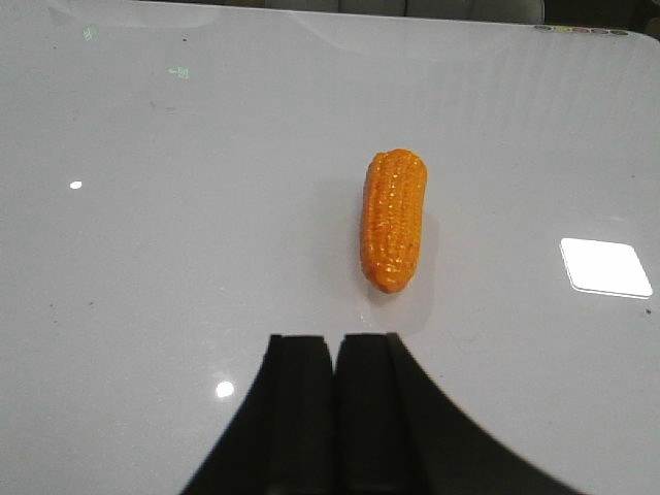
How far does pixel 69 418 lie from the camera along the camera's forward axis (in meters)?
0.25

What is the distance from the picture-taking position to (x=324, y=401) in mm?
91

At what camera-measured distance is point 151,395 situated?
0.26m

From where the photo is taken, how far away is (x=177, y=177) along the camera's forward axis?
42.0cm

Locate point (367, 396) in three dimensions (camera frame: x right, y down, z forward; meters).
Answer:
(0.007, 0.029, 0.092)

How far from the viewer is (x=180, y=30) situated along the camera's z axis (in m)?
0.71

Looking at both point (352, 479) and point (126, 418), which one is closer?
point (352, 479)

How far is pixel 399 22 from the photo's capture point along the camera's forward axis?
0.78 m

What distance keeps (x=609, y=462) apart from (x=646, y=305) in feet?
0.41

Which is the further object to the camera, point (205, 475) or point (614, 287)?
point (614, 287)

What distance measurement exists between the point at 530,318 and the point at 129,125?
0.39m

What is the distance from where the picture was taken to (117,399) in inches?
10.28

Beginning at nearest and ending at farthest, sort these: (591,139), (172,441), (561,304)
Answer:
(172,441) → (561,304) → (591,139)

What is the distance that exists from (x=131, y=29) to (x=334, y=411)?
74.5cm

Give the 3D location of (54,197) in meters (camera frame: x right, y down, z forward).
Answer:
(-0.209, -0.029, 0.392)

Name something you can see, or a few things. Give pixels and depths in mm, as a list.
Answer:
- white table (187,206): 390 mm
- corn (392,219): 330 mm

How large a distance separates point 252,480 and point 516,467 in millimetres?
37

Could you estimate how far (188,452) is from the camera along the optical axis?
0.24 metres
